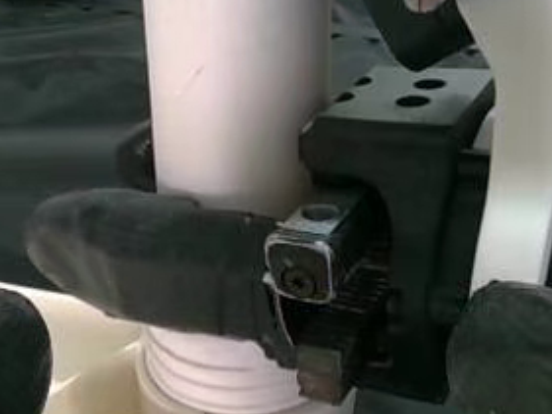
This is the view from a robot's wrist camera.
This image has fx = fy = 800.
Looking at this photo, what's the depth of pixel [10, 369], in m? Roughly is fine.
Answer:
That's 0.08 m.
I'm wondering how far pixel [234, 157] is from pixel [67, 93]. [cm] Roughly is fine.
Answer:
Around 29 cm.
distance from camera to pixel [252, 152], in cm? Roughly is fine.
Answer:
14 cm.
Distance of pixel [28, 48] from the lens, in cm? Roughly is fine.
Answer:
I'd estimate 47 cm.
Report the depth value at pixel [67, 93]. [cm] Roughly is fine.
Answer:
The camera is 41 cm from pixel [67, 93].
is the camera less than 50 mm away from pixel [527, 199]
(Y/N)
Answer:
N.
